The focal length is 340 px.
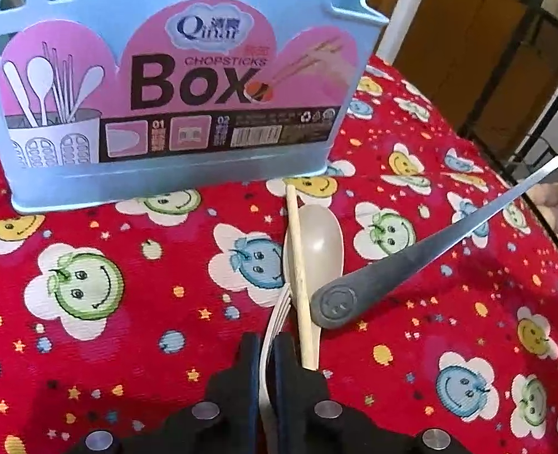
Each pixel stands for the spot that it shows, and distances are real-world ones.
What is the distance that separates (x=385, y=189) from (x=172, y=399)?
6.16 inches

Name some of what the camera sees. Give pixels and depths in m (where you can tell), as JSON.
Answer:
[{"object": "utensil", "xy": [275, 317], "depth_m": 0.126}, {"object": "grey handle", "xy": [443, 239]}, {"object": "beige plastic spoon", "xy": [323, 239], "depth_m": 0.158}, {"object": "light wooden chopstick", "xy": [298, 273], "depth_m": 0.137}]

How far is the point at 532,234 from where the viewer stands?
0.23 metres

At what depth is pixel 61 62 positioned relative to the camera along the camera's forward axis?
0.321 ft

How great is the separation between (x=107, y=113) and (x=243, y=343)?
0.342 ft

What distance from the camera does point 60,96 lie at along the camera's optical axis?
0.11m

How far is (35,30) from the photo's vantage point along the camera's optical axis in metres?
0.08

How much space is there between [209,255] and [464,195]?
0.18 m

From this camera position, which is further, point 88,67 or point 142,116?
point 142,116

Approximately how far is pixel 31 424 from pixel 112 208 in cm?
9.6

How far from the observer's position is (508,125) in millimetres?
658

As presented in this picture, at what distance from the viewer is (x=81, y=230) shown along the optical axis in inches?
4.96

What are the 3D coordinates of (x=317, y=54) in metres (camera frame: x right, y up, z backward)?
(0.018, 0.079, -0.143)

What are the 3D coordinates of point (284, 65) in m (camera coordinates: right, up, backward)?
(0.003, 0.071, -0.140)

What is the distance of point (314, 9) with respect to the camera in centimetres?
12.2

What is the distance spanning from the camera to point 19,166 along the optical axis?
124 mm

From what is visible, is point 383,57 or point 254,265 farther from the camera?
point 383,57

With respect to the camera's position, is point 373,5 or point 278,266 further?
point 373,5
